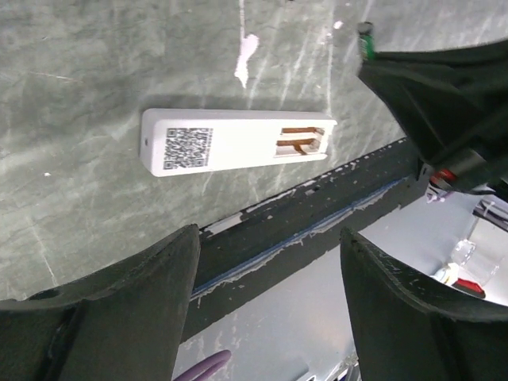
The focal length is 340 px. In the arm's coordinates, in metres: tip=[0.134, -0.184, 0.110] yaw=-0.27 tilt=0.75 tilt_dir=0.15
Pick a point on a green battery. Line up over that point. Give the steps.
Green battery: at (366, 41)
Where the gripper would land: (181, 160)
Gap right in the image: about 0.122 m
Gap up in the image: about 0.055 m
Image right, in the arm's axes = (cos(yaw), sin(yaw)) = (cos(-0.27), sin(-0.27)) = (0.964, -0.267)
Image up, in the arm's axes = (-sin(yaw), cos(yaw)) = (0.267, 0.964)
Move = gap right * image right + gap up * image up = 0.122 * (0.964, -0.267) + 0.055 * (0.267, 0.964) = (0.132, 0.020) m
Goal = tip + move = (0.134, -0.184) + (0.132, 0.020) = (0.266, -0.164) m
Length of the move = sqrt(0.132^2 + 0.020^2) = 0.134 m
Lined up before the move (within 0.02 m)? 0.134 >= 0.02, so no
